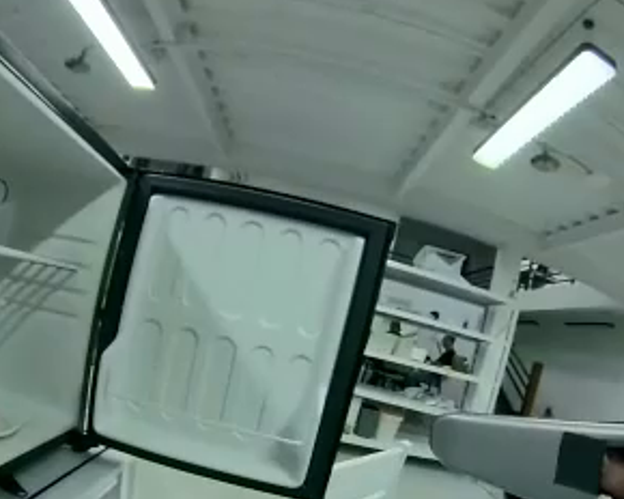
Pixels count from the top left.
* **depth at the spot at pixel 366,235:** 20 in
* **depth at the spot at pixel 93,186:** 20 in
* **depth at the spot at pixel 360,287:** 19 in
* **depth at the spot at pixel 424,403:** 112 in
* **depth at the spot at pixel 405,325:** 129 in
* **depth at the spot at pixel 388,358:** 117 in
